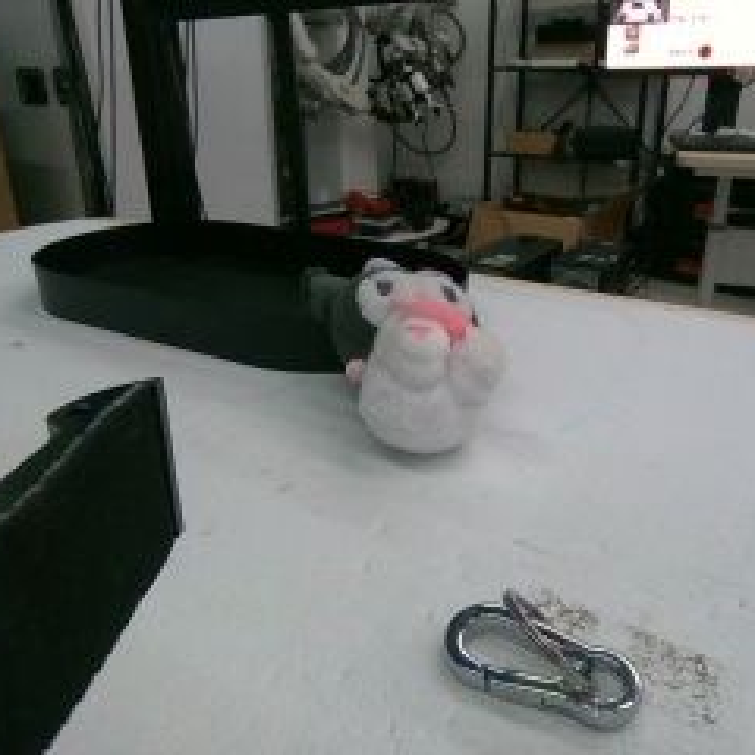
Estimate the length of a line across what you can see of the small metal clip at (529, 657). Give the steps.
True span ≈ 4.8 cm
Endpoints: (455, 620), (635, 710)
Apparent span = sqrt((635 - 455)^2 + (710 - 620)^2) = 201 px
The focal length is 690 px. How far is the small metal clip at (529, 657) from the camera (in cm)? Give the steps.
Distance = focal length * true span / apparent span = 690 * 4.8 / 201 = 16.5 cm
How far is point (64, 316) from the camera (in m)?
0.408
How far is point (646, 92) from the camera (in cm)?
282.1
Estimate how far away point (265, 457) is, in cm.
26.1
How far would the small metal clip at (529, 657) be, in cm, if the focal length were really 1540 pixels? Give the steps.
Distance = focal length * true span / apparent span = 1540 * 4.8 / 201 = 36.8 cm
